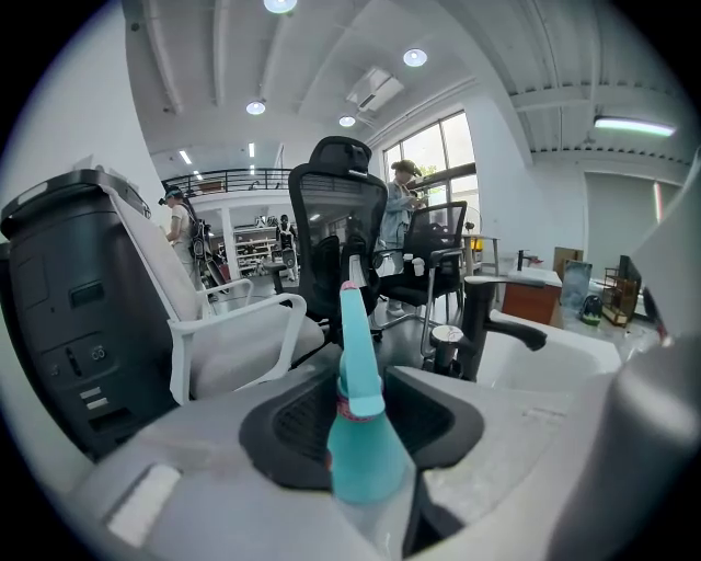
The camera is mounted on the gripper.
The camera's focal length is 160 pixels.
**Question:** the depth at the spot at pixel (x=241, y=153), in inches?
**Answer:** 150.1 inches

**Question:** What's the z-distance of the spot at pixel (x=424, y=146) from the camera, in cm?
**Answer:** 375.5 centimeters

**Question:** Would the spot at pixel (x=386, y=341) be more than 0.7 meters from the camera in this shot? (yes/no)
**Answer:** yes

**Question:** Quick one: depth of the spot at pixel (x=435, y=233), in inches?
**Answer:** 40.8 inches

